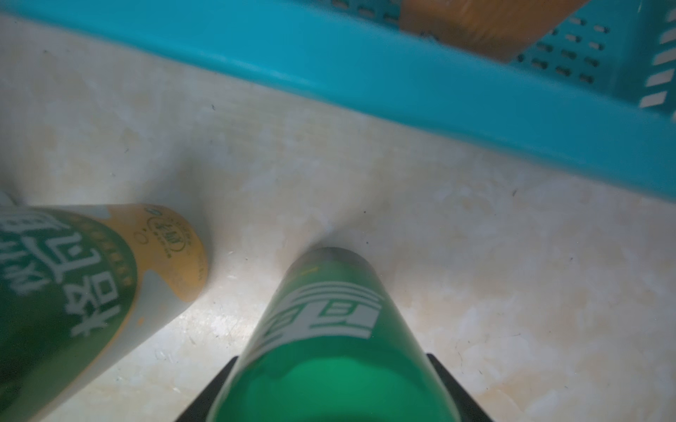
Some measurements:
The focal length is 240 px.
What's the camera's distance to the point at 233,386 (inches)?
The camera is 2.4 in from the point at 233,386.
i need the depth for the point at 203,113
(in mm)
It's about 139 mm away.
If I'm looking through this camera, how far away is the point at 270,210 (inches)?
The camera is 5.7 in from the point at 270,210.
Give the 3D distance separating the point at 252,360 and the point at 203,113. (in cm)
Looks like 13.2 cm.
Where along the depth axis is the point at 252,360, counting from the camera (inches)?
Roughly 2.6 in.
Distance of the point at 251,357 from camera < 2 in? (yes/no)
No
